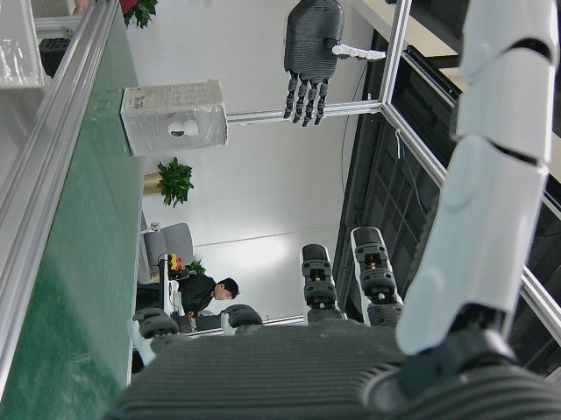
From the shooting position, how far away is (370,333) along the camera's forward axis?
5.02 inches

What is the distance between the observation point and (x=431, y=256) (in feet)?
0.385

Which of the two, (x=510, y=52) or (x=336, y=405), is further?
(x=510, y=52)

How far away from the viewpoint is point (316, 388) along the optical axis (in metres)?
0.103

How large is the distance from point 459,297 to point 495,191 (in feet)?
0.204

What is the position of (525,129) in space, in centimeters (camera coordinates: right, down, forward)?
(9.4, -3.2, 15.7)

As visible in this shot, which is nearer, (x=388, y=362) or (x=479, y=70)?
(x=388, y=362)

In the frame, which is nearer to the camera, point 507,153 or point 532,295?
point 507,153

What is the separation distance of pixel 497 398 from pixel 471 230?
0.145 feet

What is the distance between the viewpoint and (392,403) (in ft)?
0.333

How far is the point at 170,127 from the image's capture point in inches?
30.59

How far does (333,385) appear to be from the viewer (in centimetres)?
10.4

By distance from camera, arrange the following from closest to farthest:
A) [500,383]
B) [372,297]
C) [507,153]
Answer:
[500,383]
[507,153]
[372,297]

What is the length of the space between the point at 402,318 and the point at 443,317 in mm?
14

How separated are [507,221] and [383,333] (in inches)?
2.12

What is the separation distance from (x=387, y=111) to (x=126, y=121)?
800 mm

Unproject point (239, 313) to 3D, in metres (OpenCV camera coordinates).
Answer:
(-0.027, 0.064, 0.259)

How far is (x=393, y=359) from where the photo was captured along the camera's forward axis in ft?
0.379

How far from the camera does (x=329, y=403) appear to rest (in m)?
0.101

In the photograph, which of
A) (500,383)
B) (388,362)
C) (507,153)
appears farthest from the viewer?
(507,153)

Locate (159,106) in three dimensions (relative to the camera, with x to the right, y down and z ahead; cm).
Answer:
(-22.6, -19.8, 75.5)

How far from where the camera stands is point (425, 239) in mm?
187

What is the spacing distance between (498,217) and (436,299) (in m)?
0.042
